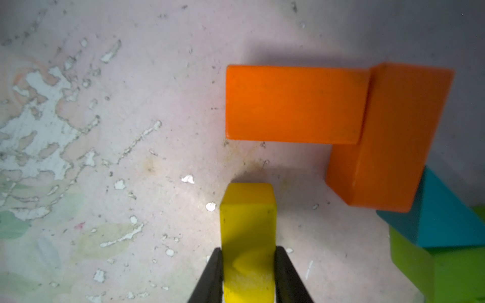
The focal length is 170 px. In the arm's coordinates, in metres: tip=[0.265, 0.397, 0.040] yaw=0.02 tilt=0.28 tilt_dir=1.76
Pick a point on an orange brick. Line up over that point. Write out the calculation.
Orange brick: pixel (287, 104)
Spot straight below the gripper: (244, 252)
Offset right in the picture ≈ 0.018 m
Offset up in the picture ≈ 0.074 m
Picture right, in the arm's axes = (cos(yaw), sin(yaw)) = (cos(0.02), sin(0.02)) = (1.000, 0.020)
Picture up, in the arm's axes = (-sin(yaw), cos(yaw)) = (-0.020, 1.000)
Move = offset right × picture right + offset up × picture up = 0.018 × (1.000, 0.020) + 0.074 × (-0.020, 1.000) = (0.017, 0.074) m
New position = tip + move = (0.265, 0.397) + (0.017, 0.074) = (0.282, 0.471) m
Length of the move = √(0.017² + 0.074²) = 0.076 m
Already lined up (within 0.02 m)? 0.076 ≥ 0.02, so no
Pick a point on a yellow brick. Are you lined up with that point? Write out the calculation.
Yellow brick: pixel (248, 205)
Spot straight below the gripper: (244, 252)
Offset right in the picture ≈ 0.002 m
Offset up in the picture ≈ 0.030 m
Picture right, in the arm's axes = (cos(yaw), sin(yaw)) = (cos(0.02), sin(0.02)) = (1.000, 0.020)
Picture up, in the arm's axes = (-sin(yaw), cos(yaw)) = (-0.020, 1.000)
Move = offset right × picture right + offset up × picture up = 0.002 × (1.000, 0.020) + 0.030 × (-0.020, 1.000) = (0.001, 0.030) m
New position = tip + move = (0.265, 0.397) + (0.001, 0.030) = (0.266, 0.427) m
Length of the move = √(0.001² + 0.030²) = 0.030 m
Lined up (within 0.02 m)? 0.030 ≥ 0.02, so no
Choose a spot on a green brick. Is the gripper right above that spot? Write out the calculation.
Green brick: pixel (445, 272)
Spot straight below the gripper: (244, 252)
Offset right in the picture ≈ 0.103 m
Offset up in the picture ≈ -0.003 m
Picture right, in the arm's axes = (cos(yaw), sin(yaw)) = (cos(0.02), sin(0.02)) = (1.000, 0.020)
Picture up, in the arm's axes = (-sin(yaw), cos(yaw)) = (-0.020, 1.000)
Move = offset right × picture right + offset up × picture up = 0.103 × (1.000, 0.020) + (-0.003) × (-0.020, 1.000) = (0.103, -0.001) m
New position = tip + move = (0.265, 0.397) + (0.103, -0.001) = (0.368, 0.396) m
Length of the move = √(0.103² + (-0.001)²) = 0.103 m
Lined up (within 0.02 m)? 0.103 ≥ 0.02, so no
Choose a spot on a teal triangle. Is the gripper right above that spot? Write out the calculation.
Teal triangle: pixel (440, 223)
Spot straight below the gripper: (244, 252)
Offset right in the picture ≈ 0.095 m
Offset up in the picture ≈ 0.022 m
Picture right, in the arm's axes = (cos(yaw), sin(yaw)) = (cos(0.02), sin(0.02)) = (1.000, 0.020)
Picture up, in the arm's axes = (-sin(yaw), cos(yaw)) = (-0.020, 1.000)
Move = offset right × picture right + offset up × picture up = 0.095 × (1.000, 0.020) + 0.022 × (-0.020, 1.000) = (0.095, 0.024) m
New position = tip + move = (0.265, 0.397) + (0.095, 0.024) = (0.360, 0.421) m
Length of the move = √(0.095² + 0.024²) = 0.098 m
Lined up (within 0.02 m)? 0.098 ≥ 0.02, so no
